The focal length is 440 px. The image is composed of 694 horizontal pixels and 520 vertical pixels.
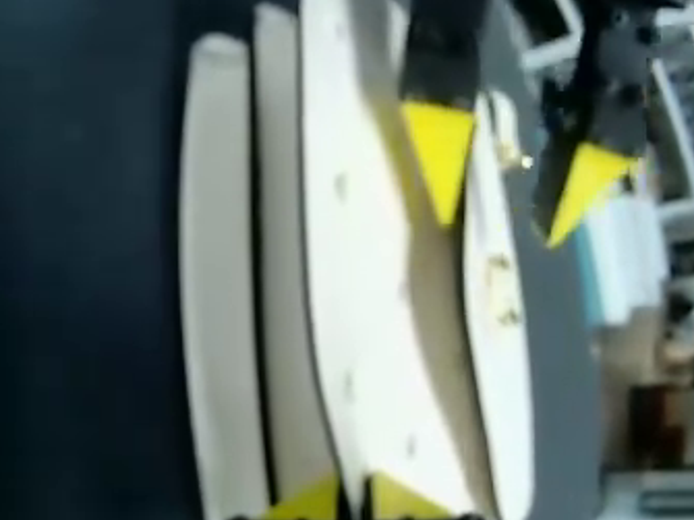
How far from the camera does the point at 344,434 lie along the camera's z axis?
0.099m

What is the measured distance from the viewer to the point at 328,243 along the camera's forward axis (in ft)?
0.365

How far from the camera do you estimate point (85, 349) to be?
0.345 ft

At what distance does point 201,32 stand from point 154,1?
25 millimetres

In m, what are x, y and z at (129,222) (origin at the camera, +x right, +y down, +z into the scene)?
(-0.066, -0.013, 0.123)

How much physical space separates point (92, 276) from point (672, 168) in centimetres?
305.3

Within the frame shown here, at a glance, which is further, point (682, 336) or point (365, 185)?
point (682, 336)

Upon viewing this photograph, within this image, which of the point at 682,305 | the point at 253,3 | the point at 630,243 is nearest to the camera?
the point at 253,3

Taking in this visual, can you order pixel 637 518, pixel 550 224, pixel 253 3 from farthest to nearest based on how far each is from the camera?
1. pixel 637 518
2. pixel 253 3
3. pixel 550 224

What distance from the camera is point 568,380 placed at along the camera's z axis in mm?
375

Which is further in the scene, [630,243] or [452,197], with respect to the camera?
[630,243]

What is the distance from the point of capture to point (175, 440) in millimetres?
119

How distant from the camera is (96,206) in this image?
11.6cm

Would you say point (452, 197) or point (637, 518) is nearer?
point (452, 197)

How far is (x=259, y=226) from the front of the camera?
0.479ft

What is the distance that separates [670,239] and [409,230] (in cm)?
299.7

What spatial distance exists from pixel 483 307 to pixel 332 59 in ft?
0.324

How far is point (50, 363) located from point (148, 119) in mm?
83

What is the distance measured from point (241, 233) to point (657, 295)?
1737 millimetres

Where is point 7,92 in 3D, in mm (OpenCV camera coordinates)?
(-102, -54, 98)

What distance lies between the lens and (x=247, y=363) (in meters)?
0.134

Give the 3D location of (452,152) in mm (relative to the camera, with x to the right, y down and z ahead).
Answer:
(31, -32, 126)

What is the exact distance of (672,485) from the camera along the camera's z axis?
2248 millimetres
